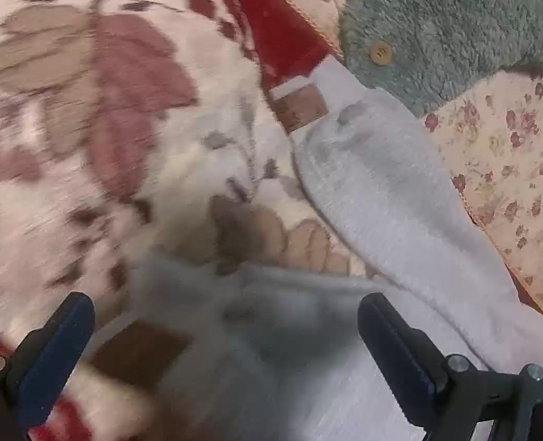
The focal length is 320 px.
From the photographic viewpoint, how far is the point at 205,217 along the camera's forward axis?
0.23 m

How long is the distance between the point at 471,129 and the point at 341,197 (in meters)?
0.25

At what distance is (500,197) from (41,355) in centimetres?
51.9

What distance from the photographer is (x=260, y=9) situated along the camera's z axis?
0.30 meters

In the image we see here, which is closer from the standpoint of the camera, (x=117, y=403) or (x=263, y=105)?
(x=117, y=403)

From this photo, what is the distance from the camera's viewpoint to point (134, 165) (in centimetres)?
18.4

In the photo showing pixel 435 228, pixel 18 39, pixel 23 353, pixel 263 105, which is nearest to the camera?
pixel 23 353

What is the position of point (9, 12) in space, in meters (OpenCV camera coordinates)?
(-0.162, -0.133, 0.117)

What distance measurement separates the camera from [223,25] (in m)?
0.25

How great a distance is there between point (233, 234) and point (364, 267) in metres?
0.13

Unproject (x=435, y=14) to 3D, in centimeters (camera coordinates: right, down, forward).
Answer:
(20.3, -23.2, 28.1)

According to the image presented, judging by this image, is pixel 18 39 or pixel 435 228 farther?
pixel 435 228

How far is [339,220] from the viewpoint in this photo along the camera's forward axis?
28.1 cm

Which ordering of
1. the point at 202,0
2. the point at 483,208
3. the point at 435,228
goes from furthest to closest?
the point at 483,208 → the point at 435,228 → the point at 202,0

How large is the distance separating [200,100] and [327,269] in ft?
0.56

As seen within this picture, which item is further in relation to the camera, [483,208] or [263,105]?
[483,208]

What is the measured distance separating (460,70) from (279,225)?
29.7 centimetres

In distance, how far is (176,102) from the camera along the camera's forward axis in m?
0.21

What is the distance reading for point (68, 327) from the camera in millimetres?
81

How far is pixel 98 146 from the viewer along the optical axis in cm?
16.1

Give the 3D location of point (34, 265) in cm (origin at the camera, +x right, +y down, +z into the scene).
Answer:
(-12.3, 2.6, 13.3)

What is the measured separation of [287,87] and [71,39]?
0.20m

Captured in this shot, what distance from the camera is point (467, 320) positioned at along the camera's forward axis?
10.56 inches
